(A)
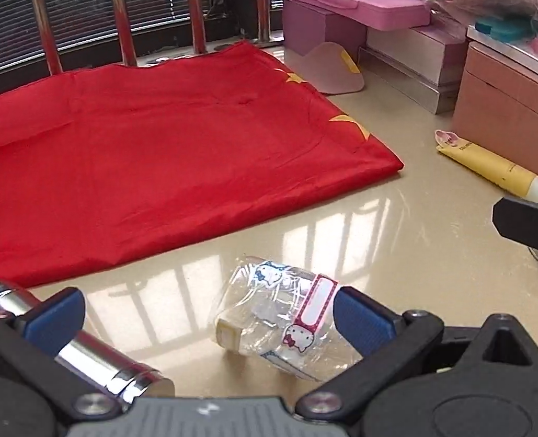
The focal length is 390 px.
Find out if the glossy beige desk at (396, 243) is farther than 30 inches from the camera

No

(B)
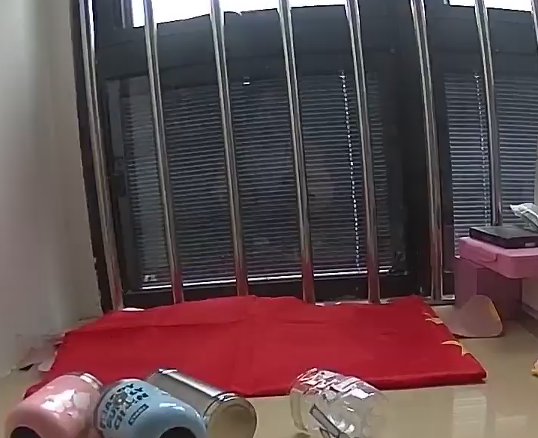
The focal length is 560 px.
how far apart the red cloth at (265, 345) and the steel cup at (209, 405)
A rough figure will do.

12 inches

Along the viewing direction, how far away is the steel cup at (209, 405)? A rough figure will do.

21 inches

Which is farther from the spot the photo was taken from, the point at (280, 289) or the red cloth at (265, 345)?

The point at (280, 289)

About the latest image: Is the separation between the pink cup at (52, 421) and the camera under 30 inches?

Yes

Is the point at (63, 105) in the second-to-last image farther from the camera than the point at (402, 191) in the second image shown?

No

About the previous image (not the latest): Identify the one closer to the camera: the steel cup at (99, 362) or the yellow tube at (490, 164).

The steel cup

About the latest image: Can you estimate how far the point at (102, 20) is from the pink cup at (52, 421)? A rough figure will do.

36 inches

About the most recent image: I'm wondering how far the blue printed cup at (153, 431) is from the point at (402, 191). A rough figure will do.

33 inches

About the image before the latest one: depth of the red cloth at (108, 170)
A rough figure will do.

15 inches

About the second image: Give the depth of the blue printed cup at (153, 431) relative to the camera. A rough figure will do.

18 inches

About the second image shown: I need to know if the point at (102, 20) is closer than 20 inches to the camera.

No

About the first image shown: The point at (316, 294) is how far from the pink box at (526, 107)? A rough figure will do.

13 inches

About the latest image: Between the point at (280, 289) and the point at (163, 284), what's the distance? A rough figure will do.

10 inches

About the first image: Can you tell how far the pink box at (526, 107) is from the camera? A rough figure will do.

14 inches

